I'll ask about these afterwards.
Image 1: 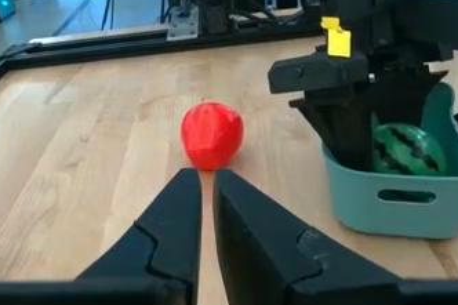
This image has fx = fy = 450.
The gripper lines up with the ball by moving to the right.
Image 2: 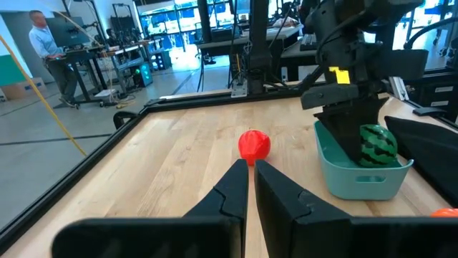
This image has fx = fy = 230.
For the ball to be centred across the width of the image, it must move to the left.
